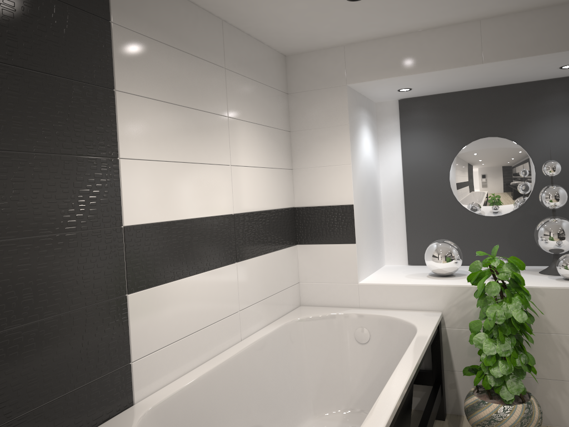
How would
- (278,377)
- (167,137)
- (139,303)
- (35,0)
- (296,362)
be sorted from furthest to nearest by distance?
1. (296,362)
2. (278,377)
3. (167,137)
4. (139,303)
5. (35,0)

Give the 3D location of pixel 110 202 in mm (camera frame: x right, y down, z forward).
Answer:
(-693, 19, 1959)

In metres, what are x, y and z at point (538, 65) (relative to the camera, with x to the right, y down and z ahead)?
(1.66, -0.86, 3.22)

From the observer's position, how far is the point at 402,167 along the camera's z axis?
4.13 meters

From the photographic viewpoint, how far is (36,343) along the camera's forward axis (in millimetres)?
1624

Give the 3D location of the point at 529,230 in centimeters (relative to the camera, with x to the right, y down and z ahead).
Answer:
(187, 25, 375)

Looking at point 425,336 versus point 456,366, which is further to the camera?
point 456,366

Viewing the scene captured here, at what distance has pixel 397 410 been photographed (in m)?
1.98

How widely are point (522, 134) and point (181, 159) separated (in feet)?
8.83

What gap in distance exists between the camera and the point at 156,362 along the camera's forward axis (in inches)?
85.1

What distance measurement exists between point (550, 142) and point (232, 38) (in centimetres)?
247

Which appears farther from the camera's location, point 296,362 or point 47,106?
point 296,362

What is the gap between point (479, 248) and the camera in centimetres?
390

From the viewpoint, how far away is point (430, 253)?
3489mm

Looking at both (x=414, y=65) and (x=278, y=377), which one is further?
(x=414, y=65)

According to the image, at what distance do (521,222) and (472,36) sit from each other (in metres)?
1.51

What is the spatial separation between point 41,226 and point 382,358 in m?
2.33

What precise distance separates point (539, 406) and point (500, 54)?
2.08 metres

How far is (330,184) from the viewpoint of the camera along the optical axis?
3530 mm

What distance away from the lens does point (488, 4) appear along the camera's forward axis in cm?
285

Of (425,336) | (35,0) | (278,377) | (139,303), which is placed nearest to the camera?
(35,0)

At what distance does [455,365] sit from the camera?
126 inches

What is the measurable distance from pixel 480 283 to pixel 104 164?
2108mm
